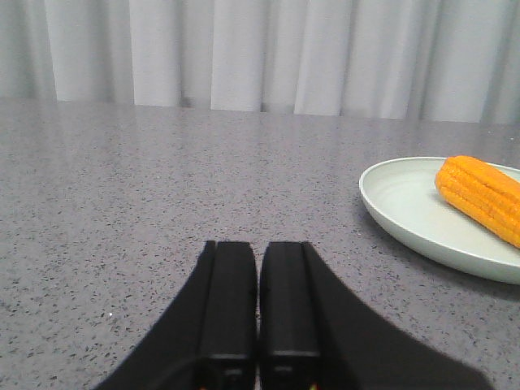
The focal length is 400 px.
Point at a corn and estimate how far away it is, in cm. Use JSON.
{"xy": [470, 184], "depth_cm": 33.5}
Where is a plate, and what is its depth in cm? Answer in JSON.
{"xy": [400, 195], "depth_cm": 37.3}
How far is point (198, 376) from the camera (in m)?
0.070
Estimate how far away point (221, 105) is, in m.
0.699
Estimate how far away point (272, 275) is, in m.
0.099
